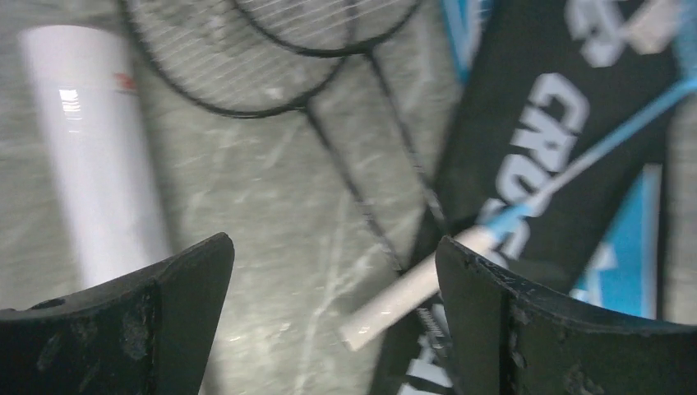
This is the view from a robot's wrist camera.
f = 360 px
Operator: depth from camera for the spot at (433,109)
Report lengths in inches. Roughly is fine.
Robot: 14 inches
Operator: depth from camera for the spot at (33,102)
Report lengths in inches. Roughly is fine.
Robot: 12 inches
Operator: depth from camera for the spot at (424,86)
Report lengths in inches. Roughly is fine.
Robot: 14 inches
